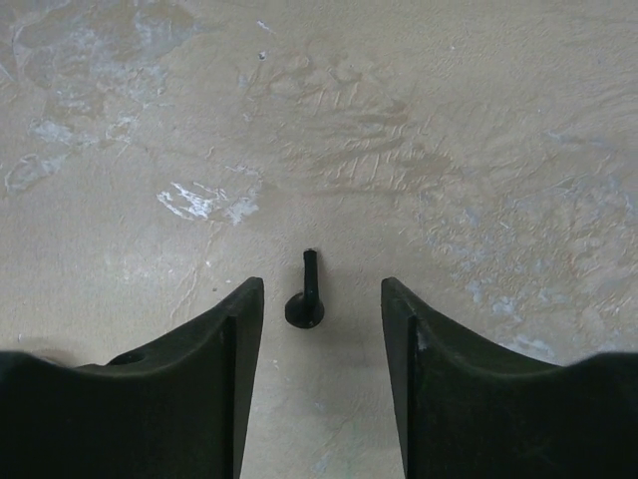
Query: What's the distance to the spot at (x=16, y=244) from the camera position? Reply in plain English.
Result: The spot at (x=16, y=244) appears at a camera distance of 18.0 cm.
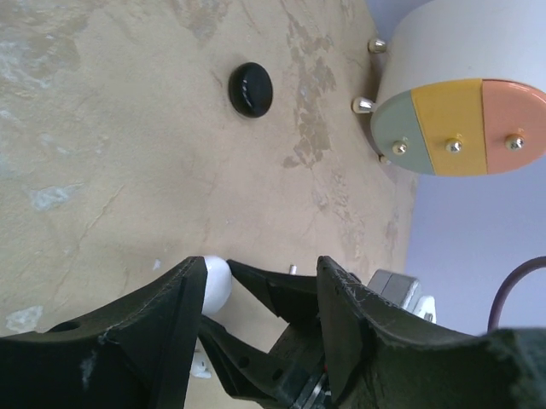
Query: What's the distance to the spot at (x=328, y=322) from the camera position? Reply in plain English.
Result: The spot at (x=328, y=322) appears at a camera distance of 11.5 cm.
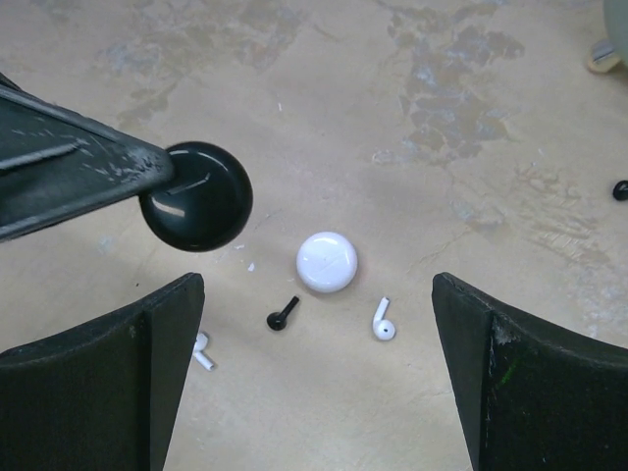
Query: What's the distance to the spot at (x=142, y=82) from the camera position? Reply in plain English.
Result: The spot at (x=142, y=82) appears at a camera distance of 40.6 cm.
